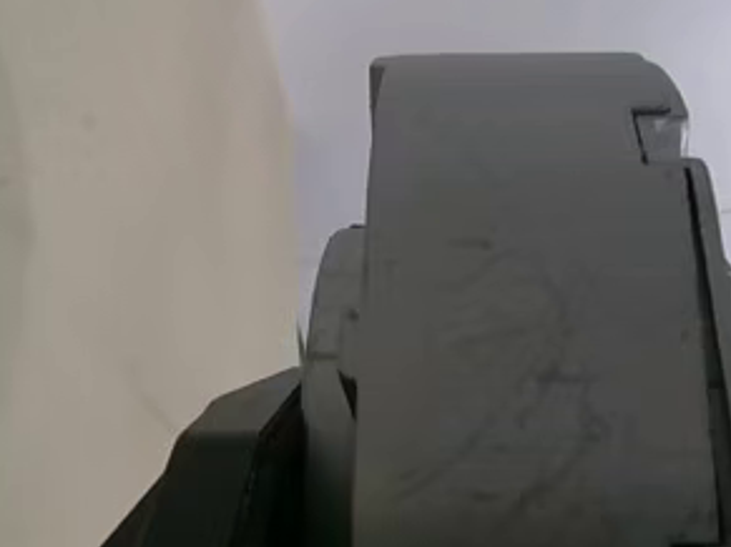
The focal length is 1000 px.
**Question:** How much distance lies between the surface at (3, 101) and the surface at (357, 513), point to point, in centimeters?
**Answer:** About 19.4 cm.

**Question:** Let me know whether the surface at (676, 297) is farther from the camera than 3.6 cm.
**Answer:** Yes

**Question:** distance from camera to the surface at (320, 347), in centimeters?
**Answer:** 8.8 cm or so.

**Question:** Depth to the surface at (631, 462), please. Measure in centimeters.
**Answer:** I'd say 7.2 cm.

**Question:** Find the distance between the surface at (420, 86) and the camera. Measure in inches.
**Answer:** It's 4.0 in away.

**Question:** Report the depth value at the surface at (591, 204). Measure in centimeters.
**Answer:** It's 8.7 cm away.

